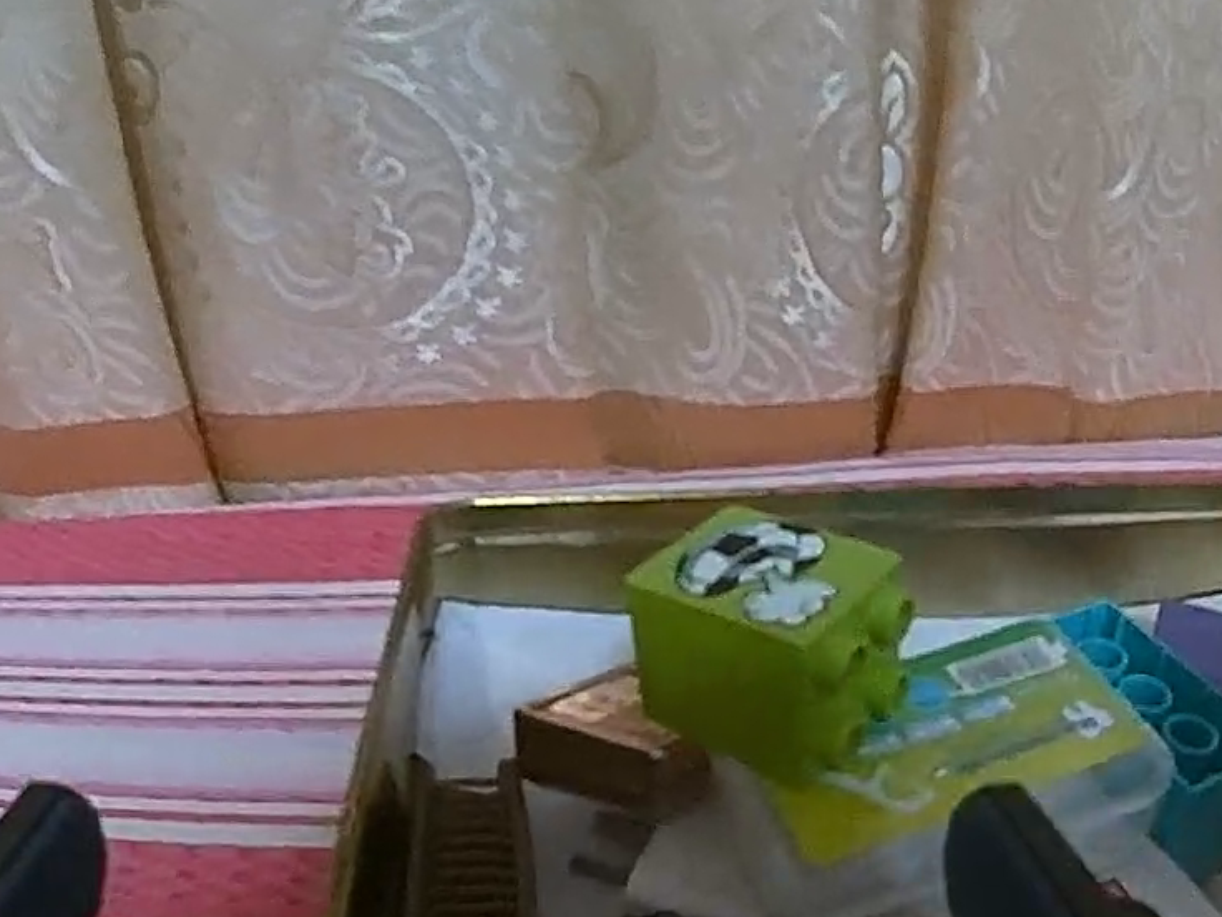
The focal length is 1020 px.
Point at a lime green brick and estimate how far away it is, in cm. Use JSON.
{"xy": [764, 647], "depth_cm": 15.9}
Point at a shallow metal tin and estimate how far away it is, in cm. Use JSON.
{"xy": [369, 746], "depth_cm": 18.2}
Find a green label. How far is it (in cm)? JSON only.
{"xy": [980, 763], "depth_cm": 16.2}
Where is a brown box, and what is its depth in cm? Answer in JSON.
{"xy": [608, 736], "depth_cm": 19.8}
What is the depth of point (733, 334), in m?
0.381
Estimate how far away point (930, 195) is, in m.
0.348
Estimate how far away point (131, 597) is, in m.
0.330
